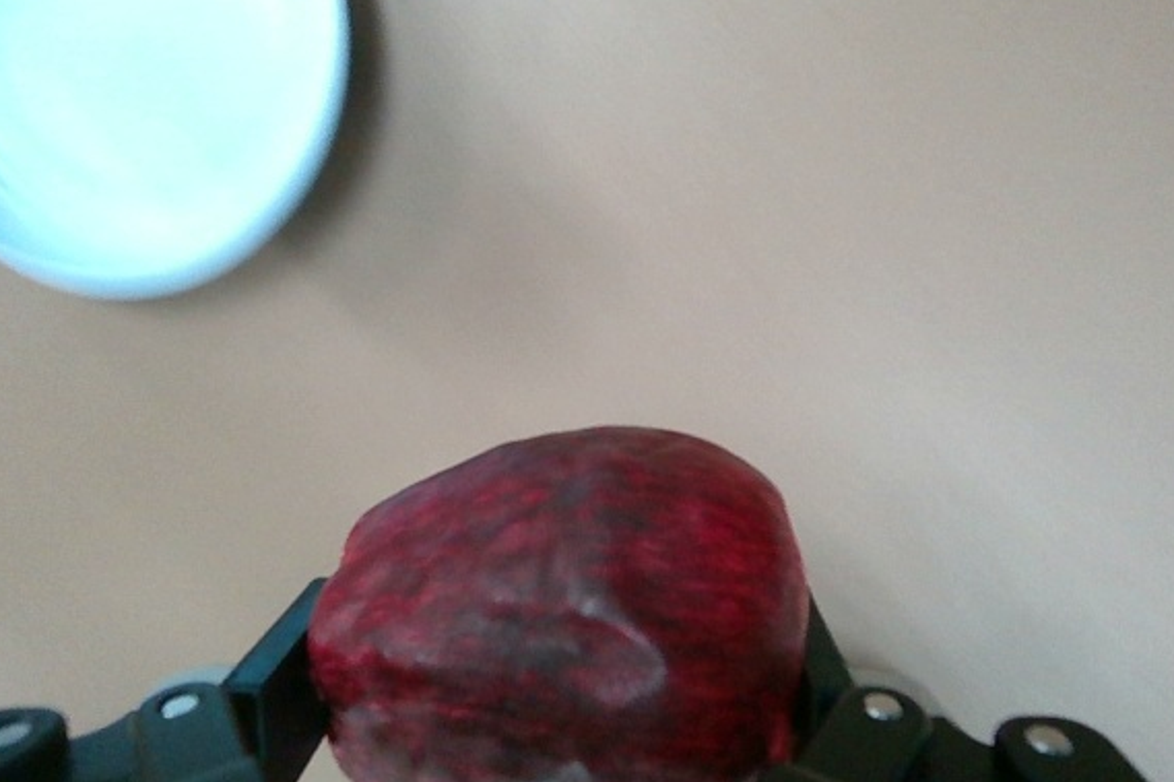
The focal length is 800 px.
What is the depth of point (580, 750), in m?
0.11
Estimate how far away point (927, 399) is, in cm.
31.3
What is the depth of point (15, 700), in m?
0.38
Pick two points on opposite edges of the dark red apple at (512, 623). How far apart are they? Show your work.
Physical span ≈ 7.7 cm
Edge pixels: (312, 623), (805, 623)
Span in pixels = 805 - 312 = 493 px
